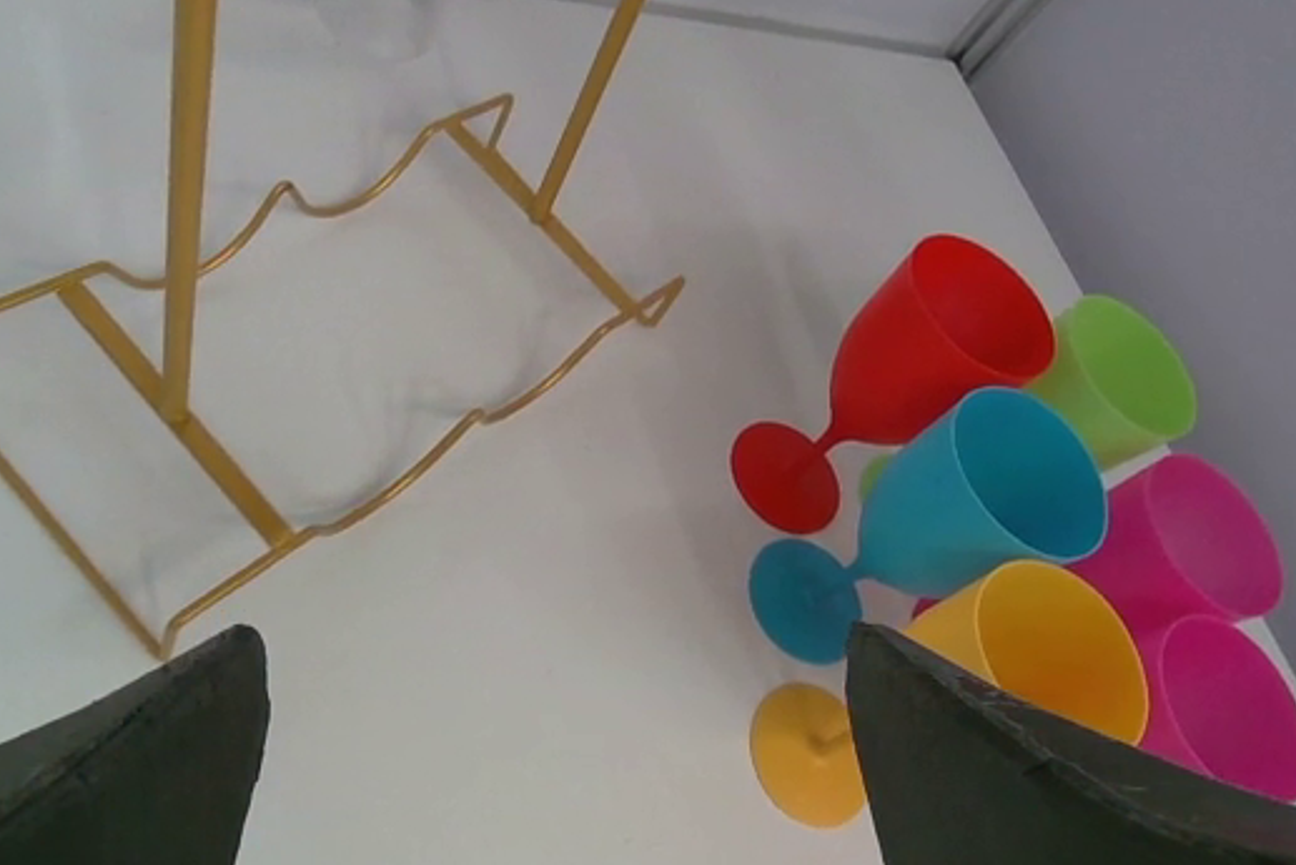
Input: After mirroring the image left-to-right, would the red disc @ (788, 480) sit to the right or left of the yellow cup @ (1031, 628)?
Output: right
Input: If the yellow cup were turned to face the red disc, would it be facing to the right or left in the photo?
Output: left
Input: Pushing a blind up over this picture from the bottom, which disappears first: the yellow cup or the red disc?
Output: the yellow cup
